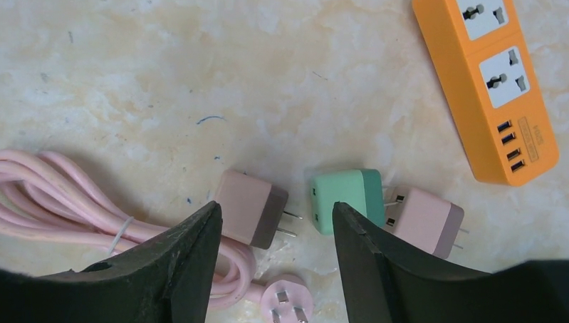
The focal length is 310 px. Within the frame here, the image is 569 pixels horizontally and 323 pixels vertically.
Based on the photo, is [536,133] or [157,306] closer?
[157,306]

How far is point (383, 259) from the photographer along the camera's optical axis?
7.8cm

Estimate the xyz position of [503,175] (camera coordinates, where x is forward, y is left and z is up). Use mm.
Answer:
(221, -160, -10)

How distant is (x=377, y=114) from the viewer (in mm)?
236

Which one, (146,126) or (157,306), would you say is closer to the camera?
(157,306)

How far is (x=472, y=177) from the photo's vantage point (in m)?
0.25

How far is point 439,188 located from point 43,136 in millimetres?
288

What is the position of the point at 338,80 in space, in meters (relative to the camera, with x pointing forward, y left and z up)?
(0.231, -0.041, 0.061)

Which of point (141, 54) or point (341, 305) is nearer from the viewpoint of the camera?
point (141, 54)

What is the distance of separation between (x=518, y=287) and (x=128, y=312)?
6.4 centimetres

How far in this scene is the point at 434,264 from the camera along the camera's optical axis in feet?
0.24

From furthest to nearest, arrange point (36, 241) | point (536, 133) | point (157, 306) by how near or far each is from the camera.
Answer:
1. point (536, 133)
2. point (36, 241)
3. point (157, 306)

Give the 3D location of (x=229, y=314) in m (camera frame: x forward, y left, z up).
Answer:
(0.219, 0.039, -0.109)

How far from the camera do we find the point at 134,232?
0.19 meters

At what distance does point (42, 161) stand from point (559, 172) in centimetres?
39.0

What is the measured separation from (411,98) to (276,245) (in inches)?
6.04

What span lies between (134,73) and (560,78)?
13.58 inches

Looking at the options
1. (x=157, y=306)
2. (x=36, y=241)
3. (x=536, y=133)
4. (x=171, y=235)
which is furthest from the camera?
(x=536, y=133)

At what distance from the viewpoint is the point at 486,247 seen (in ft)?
0.82

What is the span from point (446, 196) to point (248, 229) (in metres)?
0.16

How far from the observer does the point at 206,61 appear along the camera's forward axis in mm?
217

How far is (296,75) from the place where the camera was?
22.6 centimetres

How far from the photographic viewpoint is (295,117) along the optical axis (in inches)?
8.91
